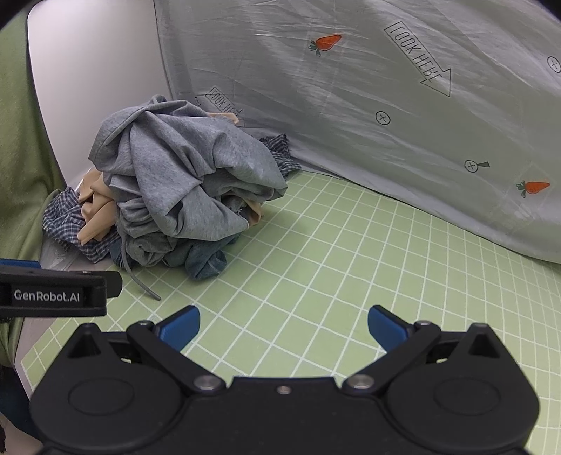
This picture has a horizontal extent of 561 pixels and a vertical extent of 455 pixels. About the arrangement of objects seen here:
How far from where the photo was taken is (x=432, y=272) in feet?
1.211

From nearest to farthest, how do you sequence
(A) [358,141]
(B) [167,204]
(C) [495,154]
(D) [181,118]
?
(B) [167,204] < (D) [181,118] < (C) [495,154] < (A) [358,141]

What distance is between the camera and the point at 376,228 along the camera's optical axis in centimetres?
44.4

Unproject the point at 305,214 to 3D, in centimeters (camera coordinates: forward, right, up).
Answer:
(47.1, 3.3, 5.3)

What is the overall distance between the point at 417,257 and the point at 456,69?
32.7 cm

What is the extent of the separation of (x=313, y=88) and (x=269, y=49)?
131mm

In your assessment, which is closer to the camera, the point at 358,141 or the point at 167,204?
the point at 167,204

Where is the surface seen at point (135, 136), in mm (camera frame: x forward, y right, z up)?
(273, -193, 136)

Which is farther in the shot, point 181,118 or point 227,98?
point 227,98

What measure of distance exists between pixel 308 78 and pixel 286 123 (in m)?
0.132

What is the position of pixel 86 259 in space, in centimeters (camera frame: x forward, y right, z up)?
(37.4, -36.5, -3.0)

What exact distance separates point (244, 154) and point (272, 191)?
8.7 centimetres

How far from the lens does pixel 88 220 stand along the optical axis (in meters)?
0.361

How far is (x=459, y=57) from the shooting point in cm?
26.2

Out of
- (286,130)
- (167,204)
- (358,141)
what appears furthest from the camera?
(286,130)

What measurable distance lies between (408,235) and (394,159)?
160 millimetres

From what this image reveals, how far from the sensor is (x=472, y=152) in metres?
0.369

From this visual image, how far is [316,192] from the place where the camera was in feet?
1.721

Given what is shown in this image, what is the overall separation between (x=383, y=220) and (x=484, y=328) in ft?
1.356

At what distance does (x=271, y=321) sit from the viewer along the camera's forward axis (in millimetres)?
310

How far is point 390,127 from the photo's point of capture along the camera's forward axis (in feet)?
1.434

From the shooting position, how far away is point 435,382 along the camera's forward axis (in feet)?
0.163
